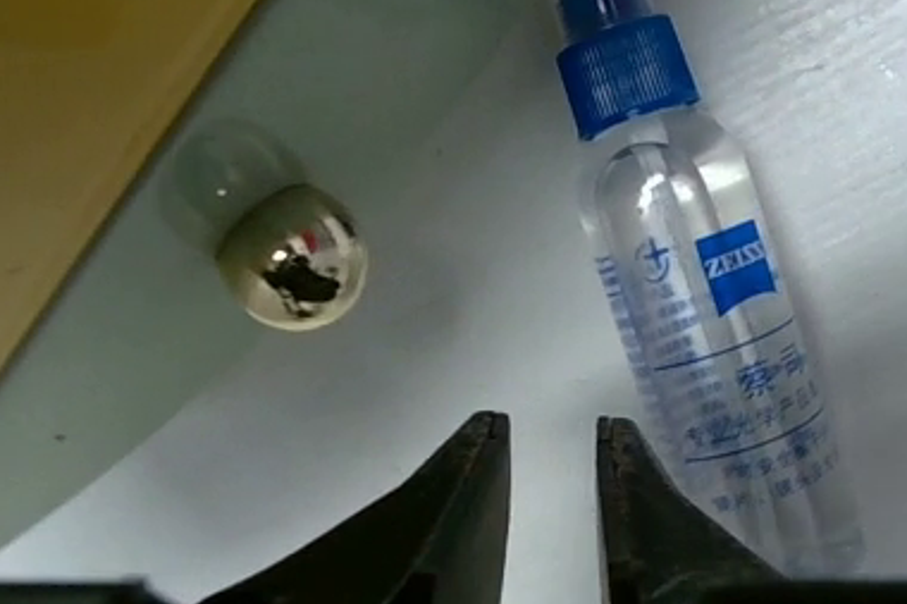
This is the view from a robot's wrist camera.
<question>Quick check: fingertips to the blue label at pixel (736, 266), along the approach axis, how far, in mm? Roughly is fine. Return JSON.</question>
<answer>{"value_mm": 31}</answer>
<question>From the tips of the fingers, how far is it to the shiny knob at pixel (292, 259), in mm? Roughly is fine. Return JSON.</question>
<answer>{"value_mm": 49}</answer>
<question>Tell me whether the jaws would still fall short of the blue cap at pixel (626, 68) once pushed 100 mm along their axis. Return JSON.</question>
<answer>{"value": false}</answer>
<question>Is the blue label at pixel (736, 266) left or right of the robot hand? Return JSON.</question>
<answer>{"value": "right"}</answer>
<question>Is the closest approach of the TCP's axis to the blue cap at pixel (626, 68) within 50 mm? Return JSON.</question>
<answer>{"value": true}</answer>
